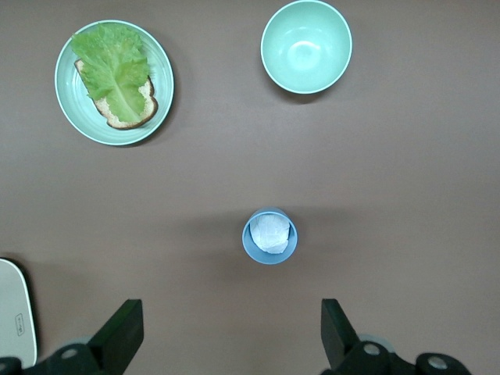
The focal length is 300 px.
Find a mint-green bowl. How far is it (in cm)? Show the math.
Location: (306, 44)
Endpoints: (261, 46), (351, 46)
Span in pixels = 351 - 261 = 90 px
Real span ≈ 13.5 cm
Distance = focal length · real span / span in pixels = 300 · 13.5 / 90 = 45.0 cm
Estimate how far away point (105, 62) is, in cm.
48.4
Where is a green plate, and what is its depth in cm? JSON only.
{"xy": [79, 108], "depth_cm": 51.5}
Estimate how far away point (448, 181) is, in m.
0.518
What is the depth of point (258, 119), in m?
0.518
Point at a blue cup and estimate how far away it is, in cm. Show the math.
Location: (258, 254)
Endpoints: (250, 217), (289, 256)
Span in pixels = √((289 - 250)² + (256 - 217)²) = 55 px
Real span ≈ 9.0 cm
Distance = focal length · real span / span in pixels = 300 · 9.0 / 55 = 49.1 cm
